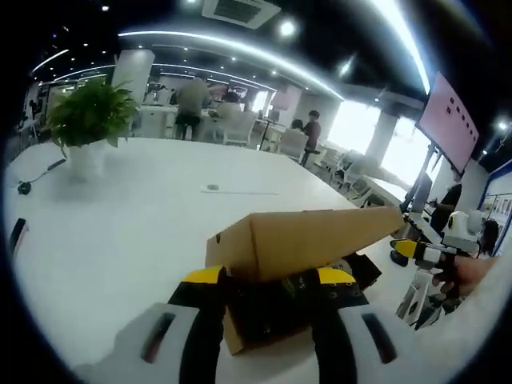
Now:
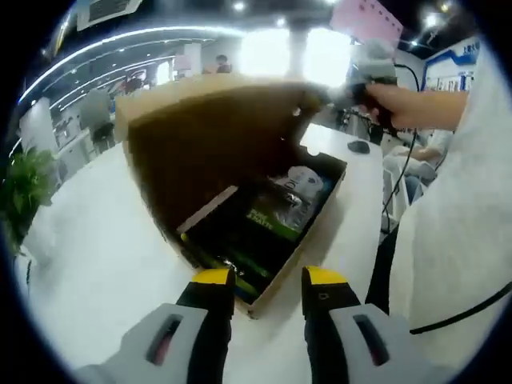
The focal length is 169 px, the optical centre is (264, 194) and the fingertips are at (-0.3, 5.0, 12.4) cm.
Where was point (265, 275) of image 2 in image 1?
[268, 332]
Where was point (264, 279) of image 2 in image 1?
[265, 334]
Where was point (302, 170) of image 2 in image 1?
[342, 263]
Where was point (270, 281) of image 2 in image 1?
[269, 337]
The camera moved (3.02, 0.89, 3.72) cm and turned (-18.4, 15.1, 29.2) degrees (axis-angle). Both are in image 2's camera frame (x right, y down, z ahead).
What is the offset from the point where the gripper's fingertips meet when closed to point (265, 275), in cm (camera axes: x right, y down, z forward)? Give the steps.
In image 1: (268, 332)
Lens distortion: too large to triangulate
Depth by eye: about 16.4 cm
Right of the camera: about 0.1 cm
Down from the camera: about 8.6 cm
From the fingertips = (right, down, depth) - fingertips = (0.1, 8.6, 16.4) - (-0.3, 5.0, 12.4) = (0.4, 3.6, 4.0) cm
If I closed now, would that point be between the fingertips? no
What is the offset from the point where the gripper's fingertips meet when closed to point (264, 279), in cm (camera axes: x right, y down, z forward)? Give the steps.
In image 1: (265, 334)
Lens distortion: too large to triangulate
Depth by eye: about 16.1 cm
Right of the camera: about 0.0 cm
Down from the camera: about 8.9 cm
From the fingertips = (right, down, depth) - fingertips = (0.0, 8.9, 16.1) - (-0.3, 5.0, 12.4) = (0.3, 3.9, 3.7) cm
If I closed now, would that point be between the fingertips? no
